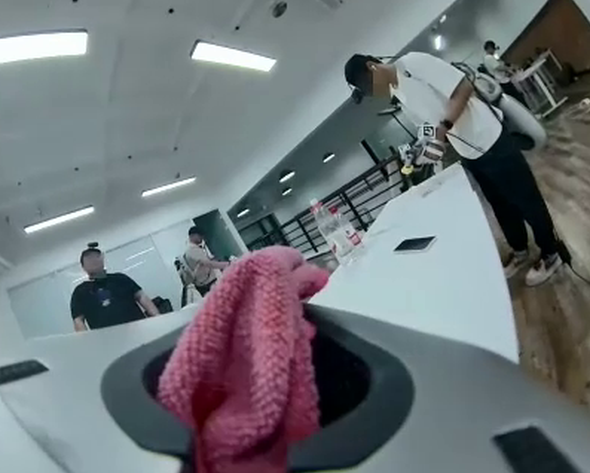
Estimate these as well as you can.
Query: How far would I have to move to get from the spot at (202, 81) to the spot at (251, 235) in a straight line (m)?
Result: 3.850 m.
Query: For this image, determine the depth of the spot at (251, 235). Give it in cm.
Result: 572.8 cm.
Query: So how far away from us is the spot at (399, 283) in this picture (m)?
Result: 0.563 m.
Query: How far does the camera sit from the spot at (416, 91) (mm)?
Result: 899 mm.
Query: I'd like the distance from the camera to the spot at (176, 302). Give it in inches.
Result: 165.3 in.
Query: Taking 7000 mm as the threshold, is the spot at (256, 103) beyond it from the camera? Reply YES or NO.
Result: NO.
